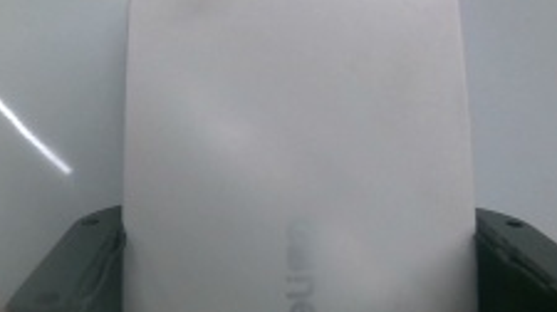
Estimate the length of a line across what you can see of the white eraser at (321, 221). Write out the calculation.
Actual span ≈ 5.9 cm
Endpoints: (125, 221), (474, 221)
Span in pixels = 474 − 125 = 349 px
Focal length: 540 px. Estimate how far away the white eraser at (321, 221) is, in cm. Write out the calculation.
Depth = focal length × actual span ÷ span in pixels = 540 × 5.9 ÷ 349 = 9.1 cm
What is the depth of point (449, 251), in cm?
9.0
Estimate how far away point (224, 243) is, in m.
0.09
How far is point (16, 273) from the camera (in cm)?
12.5
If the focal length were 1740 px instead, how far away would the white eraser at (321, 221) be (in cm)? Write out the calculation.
Depth = focal length × actual span ÷ span in pixels = 1740 × 5.9 ÷ 349 = 29.4 cm
